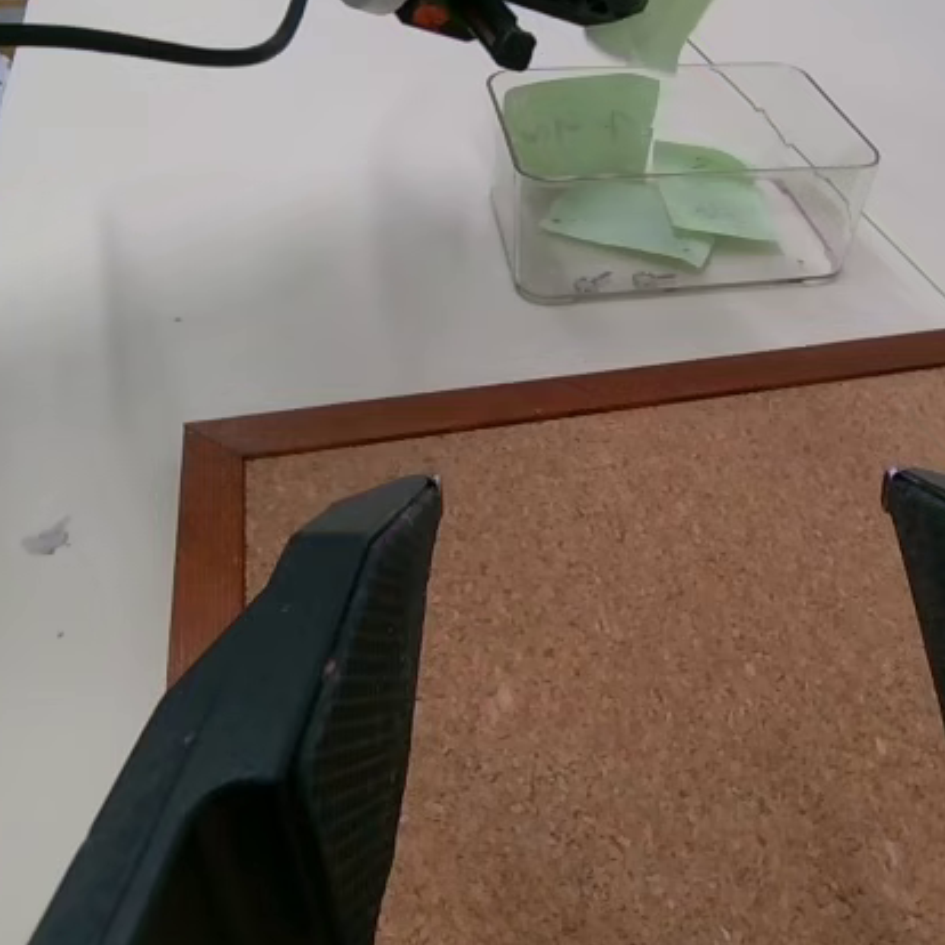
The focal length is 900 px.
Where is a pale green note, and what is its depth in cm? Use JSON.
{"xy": [583, 124], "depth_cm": 39.0}
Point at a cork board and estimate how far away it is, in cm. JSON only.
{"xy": [685, 761], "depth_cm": 21.1}
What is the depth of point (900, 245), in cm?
40.8
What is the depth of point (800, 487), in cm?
27.8
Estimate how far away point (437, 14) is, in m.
0.309
